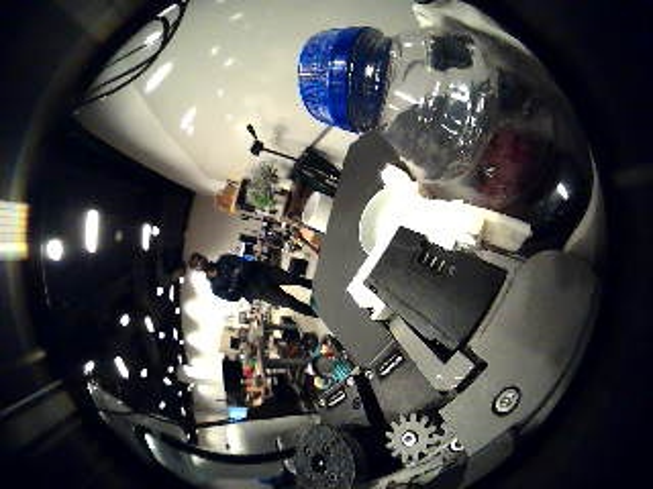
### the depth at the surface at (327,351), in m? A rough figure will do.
about 1.34m

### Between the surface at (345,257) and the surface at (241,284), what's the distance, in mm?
about 1343mm

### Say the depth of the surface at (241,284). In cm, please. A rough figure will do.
about 147cm

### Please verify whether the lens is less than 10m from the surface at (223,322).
yes

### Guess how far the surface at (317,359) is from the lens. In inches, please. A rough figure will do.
about 53in

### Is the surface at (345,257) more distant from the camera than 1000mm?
no

